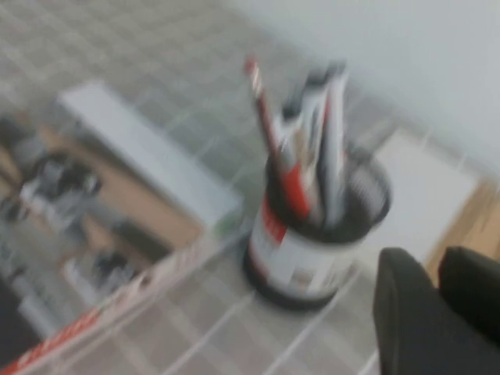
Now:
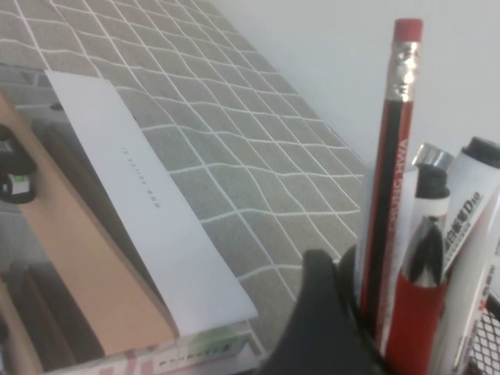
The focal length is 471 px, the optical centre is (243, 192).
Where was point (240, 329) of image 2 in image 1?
[238, 211]
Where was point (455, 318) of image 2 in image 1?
[332, 169]
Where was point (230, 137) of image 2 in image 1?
[190, 83]
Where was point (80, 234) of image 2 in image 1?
[134, 196]
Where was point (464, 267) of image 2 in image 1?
[328, 144]
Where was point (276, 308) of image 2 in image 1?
[257, 191]
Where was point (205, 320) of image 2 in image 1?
[217, 214]
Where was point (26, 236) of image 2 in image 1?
[109, 207]
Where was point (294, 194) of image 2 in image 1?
[248, 108]
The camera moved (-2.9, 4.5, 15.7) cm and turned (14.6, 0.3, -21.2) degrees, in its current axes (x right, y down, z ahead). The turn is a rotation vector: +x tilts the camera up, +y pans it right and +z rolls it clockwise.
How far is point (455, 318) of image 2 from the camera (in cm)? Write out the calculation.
In image 1: (332, 169)
Lens distortion: small
With the camera's turn undone = (332, 169) rotated by (-14.6, -0.3, 21.2) degrees = (312, 322)
Shift in x = 312 - 455 = -143 px
Pixels from centre = 312 - 243 = 69 px
Depth = (focal length * move right - pixels from centre * move ahead) / shift = (471 * (-2.9) - 69 * 15.7) / (-143) = (-1365.9 - 1083.3) / (-143) = -2449.2 / (-143) = 17.1 cm
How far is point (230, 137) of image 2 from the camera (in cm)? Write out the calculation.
In image 1: (190, 83)
Lens distortion: small
With the camera's turn undone = (190, 83) rotated by (-14.6, -0.3, 21.2) degrees = (209, 190)
Shift in y = 190 - 137 = 53 px
Pixels from centre = 190 - 192 = -2 px
Depth = (focal length * move down - pixels from centre * move ahead) / shift = (471 * 4.5 - (-2) * 15.7) / 53 = (2119.5 - (-31.4)) / 53 = 2150.9 / 53 = 40.6 cm
